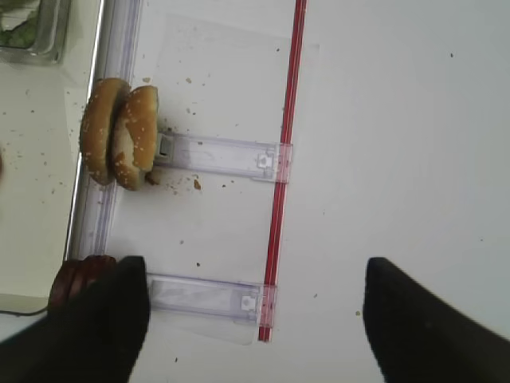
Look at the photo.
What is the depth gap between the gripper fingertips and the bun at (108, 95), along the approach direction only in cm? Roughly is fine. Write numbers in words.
twenty centimetres
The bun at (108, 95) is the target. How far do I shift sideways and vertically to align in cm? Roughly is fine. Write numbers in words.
left by eleven centimetres, up by three centimetres
